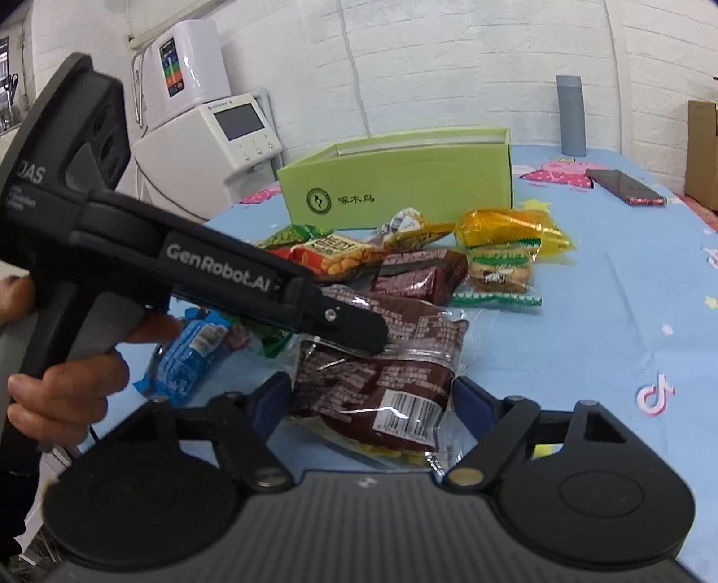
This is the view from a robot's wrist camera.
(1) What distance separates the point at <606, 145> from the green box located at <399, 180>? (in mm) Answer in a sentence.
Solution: The Euclidean distance from the point at <606, 145> to the green box located at <399, 180> measures 660 millimetres.
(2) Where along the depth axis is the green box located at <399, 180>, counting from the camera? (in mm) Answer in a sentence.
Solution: From where the picture was taken, the green box located at <399, 180> is about 345 millimetres away.
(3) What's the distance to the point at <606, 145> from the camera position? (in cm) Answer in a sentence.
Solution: Seen from the camera, the point at <606, 145> lies at a depth of 60.6 centimetres.
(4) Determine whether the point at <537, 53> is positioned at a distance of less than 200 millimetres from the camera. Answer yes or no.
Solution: No.
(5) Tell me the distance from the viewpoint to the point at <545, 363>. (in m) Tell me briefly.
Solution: The depth of the point at <545, 363> is 0.180 metres.
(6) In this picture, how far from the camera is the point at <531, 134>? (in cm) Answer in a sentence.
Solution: The point at <531, 134> lies at roughly 67.8 centimetres from the camera.
